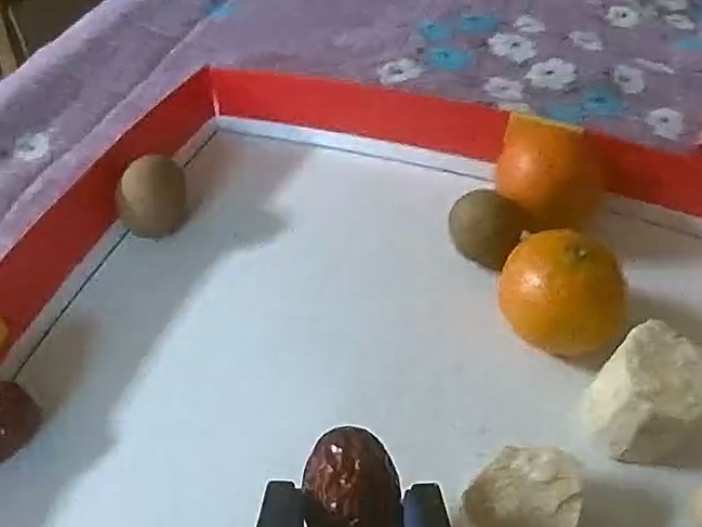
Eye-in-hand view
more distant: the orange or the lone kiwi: the lone kiwi
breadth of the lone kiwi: 23 millimeters
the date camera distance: 117 millimeters
